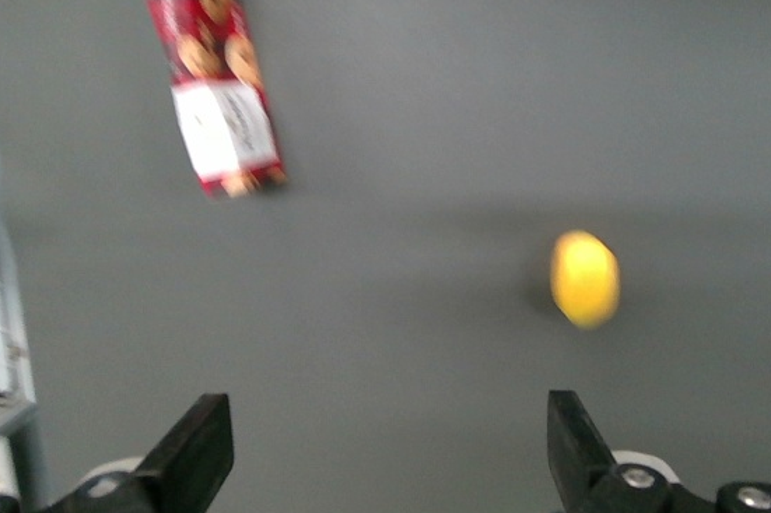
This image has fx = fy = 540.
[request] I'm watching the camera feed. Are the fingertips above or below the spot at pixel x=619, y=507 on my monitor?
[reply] above
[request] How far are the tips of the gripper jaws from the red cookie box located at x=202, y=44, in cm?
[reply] 40.4 cm
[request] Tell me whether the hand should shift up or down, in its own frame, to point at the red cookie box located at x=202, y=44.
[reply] up
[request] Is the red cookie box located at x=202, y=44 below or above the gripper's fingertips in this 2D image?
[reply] above
